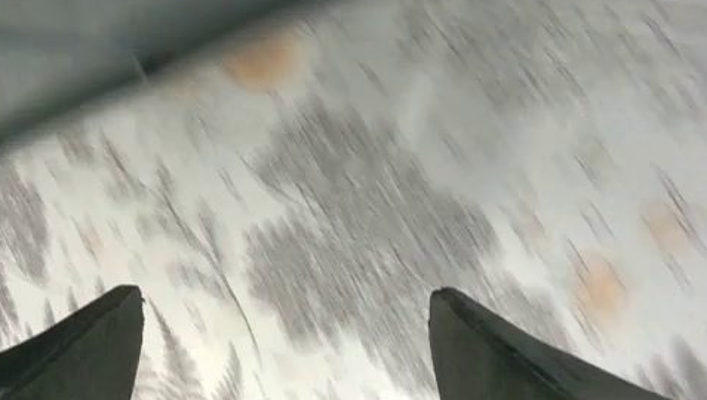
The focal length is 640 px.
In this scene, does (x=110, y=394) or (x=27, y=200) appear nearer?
(x=110, y=394)

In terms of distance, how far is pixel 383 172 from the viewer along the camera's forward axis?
22.3 cm

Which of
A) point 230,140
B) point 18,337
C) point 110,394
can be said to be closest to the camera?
point 110,394

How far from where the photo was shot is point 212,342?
258 millimetres

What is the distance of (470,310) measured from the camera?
12.5 cm

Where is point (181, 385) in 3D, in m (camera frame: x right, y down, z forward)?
(-0.074, 0.080, 0.268)

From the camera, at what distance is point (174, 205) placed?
0.840 feet

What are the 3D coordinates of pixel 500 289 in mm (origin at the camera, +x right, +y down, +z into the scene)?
(47, 29, 214)

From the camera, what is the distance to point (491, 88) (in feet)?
0.677

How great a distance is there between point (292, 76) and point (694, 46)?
0.403 feet

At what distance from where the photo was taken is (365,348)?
0.769ft

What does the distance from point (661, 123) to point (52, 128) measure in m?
0.236

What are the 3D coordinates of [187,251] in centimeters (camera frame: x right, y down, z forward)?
(-6.8, 2.1, 25.7)

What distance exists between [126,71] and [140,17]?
5.0 cm

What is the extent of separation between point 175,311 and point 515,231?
0.142m

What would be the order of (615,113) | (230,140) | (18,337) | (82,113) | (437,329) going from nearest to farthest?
(437,329) < (615,113) < (230,140) < (82,113) < (18,337)

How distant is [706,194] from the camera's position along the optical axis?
190mm

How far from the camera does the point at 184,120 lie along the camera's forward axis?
0.816 feet

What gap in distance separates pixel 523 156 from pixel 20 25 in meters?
0.155

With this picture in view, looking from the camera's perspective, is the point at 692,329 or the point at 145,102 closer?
the point at 692,329

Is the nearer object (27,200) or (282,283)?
(282,283)

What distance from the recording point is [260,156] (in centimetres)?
23.9

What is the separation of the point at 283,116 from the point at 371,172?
39mm
